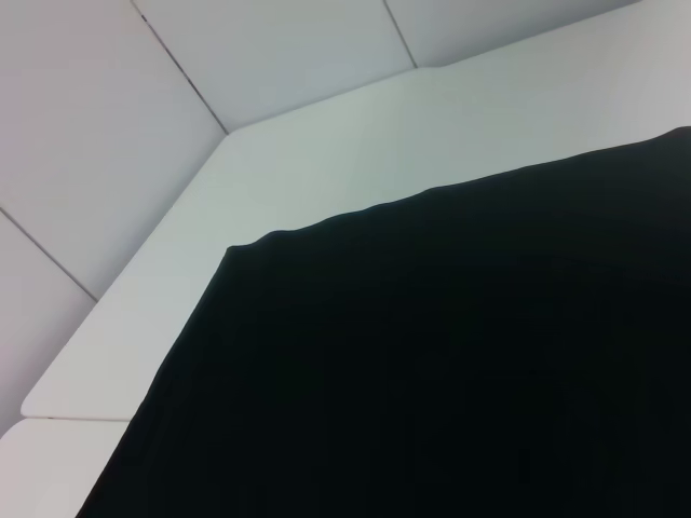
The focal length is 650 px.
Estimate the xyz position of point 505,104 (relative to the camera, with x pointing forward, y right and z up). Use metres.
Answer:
(0.733, 0.172, 0.175)

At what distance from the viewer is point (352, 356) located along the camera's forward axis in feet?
1.80

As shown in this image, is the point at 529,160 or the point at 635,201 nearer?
the point at 635,201

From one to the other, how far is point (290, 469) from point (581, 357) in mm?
226

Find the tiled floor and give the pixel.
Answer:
(108, 107)

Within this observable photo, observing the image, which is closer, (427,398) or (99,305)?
(427,398)

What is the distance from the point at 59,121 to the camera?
917mm

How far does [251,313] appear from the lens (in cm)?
68.3

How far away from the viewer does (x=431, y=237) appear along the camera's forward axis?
24.27 inches

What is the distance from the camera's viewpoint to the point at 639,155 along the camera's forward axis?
0.55 meters

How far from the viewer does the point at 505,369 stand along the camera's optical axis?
457 mm

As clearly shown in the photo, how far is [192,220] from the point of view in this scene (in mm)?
960

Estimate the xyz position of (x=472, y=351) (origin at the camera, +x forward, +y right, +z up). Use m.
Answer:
(0.485, 0.089, -0.067)

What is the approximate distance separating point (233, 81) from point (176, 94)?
0.10 metres

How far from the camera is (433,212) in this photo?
0.64m

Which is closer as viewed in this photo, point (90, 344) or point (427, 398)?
point (427, 398)

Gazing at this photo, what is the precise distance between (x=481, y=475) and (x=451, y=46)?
63.6cm

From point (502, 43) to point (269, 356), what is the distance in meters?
0.52
